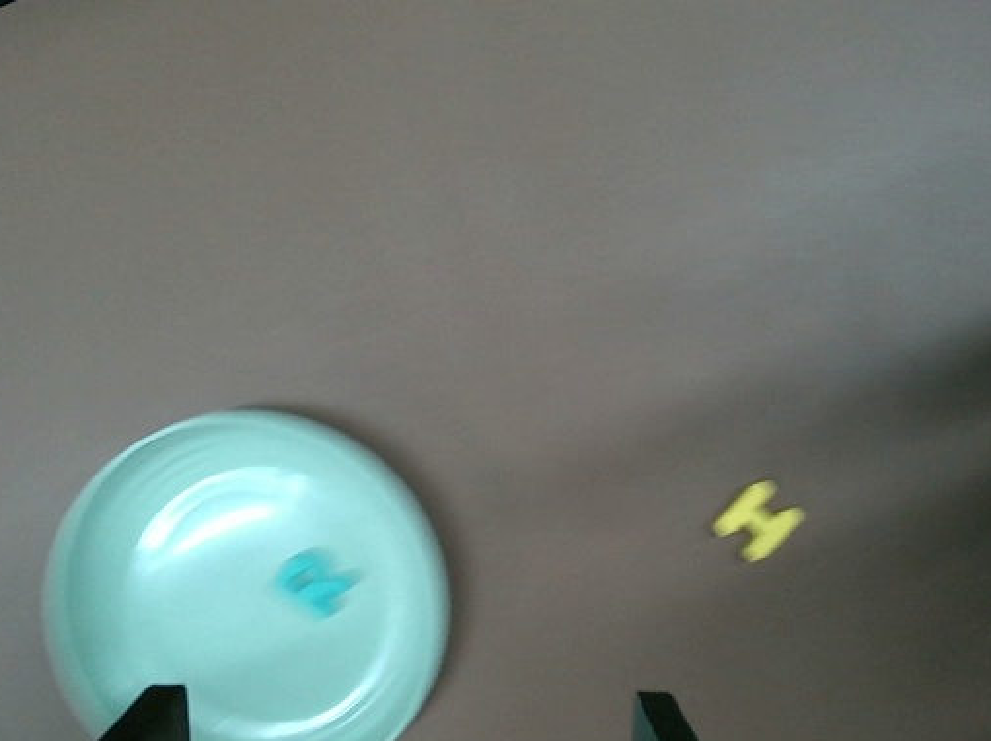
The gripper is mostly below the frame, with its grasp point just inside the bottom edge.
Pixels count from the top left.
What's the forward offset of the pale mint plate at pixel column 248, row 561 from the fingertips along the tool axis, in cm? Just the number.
23.3
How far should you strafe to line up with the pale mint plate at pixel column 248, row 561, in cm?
left: 10.2
